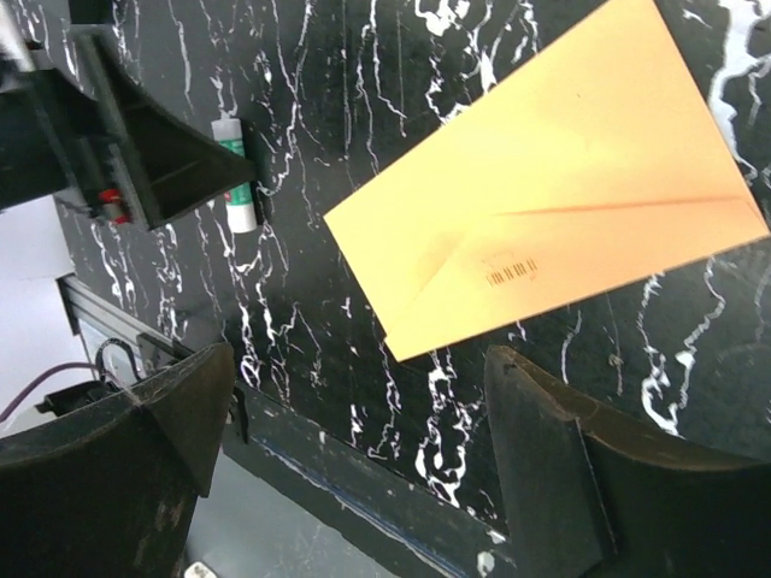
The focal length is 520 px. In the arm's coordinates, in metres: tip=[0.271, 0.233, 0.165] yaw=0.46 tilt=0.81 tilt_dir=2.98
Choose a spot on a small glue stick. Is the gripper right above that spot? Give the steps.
Small glue stick: at (242, 223)
Going straight down, the gripper lands at: (562, 233)
Gap right in the picture ~ -0.235 m
Gap up in the picture ~ -0.038 m
Picture right, in the arm's axes = (cos(yaw), sin(yaw)) = (cos(0.46), sin(0.46)) = (0.896, 0.444)
Picture up, in the arm's axes = (-sin(yaw), cos(yaw)) = (-0.444, 0.896)
Move = gap right * picture right + gap up * picture up = -0.235 * (0.896, 0.444) + (-0.038) * (-0.444, 0.896) = (-0.194, -0.138) m
Target = tip + move = (0.271, 0.233) + (-0.194, -0.138) = (0.077, 0.095) m
Distance to move = sqrt((-0.194)**2 + (-0.138)**2) = 0.238 m
Lined up (within 0.02 m)? 0.238 >= 0.02, so no
